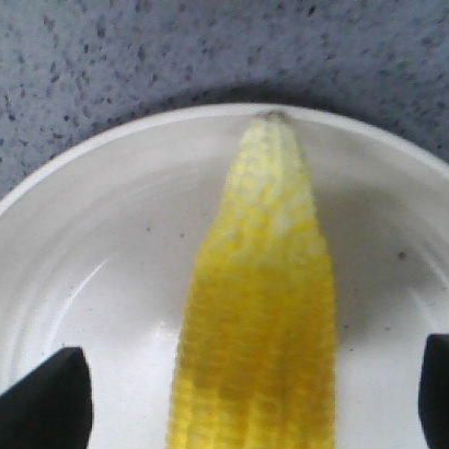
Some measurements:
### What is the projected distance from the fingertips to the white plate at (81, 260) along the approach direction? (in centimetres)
6 cm

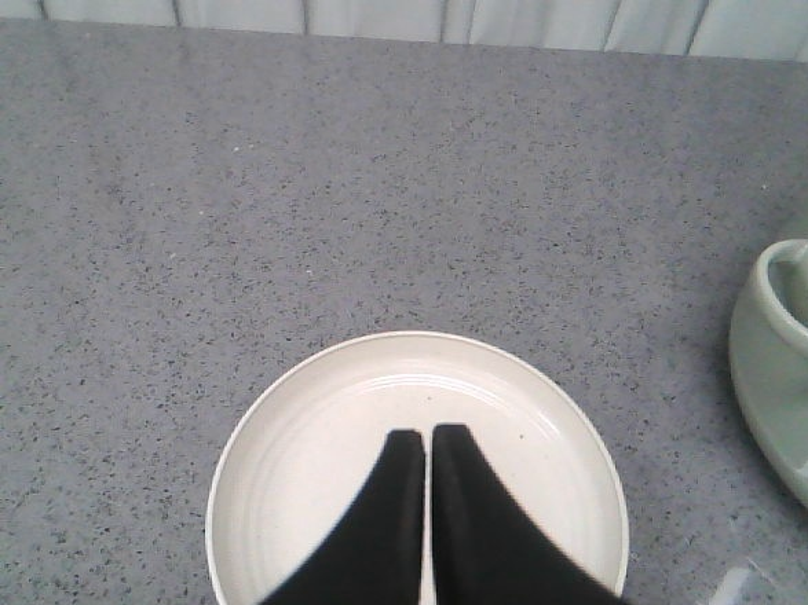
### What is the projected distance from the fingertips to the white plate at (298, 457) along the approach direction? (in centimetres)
19 cm

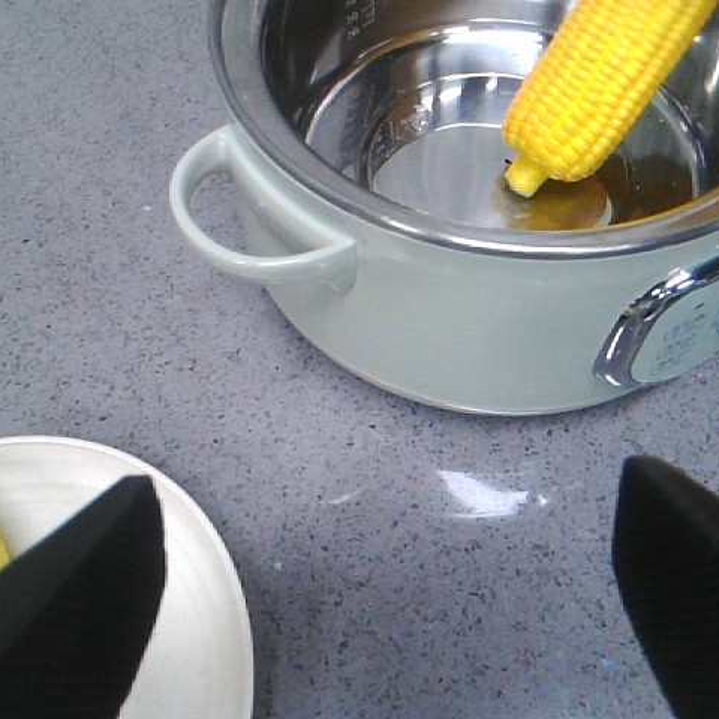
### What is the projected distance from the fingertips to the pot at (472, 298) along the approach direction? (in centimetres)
13 cm

